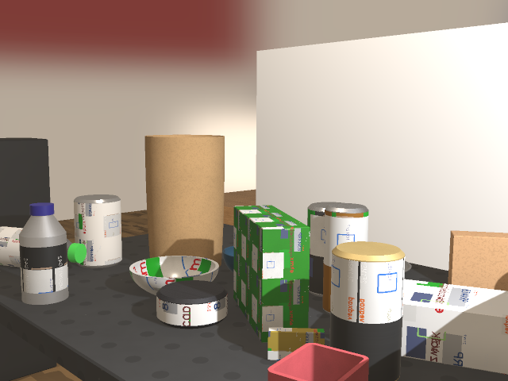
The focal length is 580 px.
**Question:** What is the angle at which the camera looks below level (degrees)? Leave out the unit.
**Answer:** 7

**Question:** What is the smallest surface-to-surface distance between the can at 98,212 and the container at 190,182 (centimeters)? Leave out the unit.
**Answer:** 5

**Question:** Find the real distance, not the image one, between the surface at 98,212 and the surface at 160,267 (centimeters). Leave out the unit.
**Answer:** 15

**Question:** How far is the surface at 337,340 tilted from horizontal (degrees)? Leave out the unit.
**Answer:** 90

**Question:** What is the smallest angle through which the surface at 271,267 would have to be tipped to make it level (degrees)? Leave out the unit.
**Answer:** 90

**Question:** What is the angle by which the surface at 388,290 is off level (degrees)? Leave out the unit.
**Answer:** 90

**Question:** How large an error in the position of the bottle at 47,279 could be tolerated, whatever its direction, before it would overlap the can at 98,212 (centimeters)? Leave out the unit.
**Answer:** 12

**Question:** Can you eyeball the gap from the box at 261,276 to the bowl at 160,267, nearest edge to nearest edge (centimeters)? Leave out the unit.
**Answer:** 3

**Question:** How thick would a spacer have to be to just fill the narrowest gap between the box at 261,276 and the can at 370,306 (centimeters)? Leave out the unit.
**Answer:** 6

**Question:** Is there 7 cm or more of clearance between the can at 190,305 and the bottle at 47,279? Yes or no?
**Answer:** yes

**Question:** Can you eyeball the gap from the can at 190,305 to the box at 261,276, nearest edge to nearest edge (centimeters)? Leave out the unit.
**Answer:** 2

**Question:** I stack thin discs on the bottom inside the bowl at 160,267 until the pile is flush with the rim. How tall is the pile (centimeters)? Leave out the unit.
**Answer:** 3

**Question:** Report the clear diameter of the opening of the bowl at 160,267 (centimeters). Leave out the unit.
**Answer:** 11

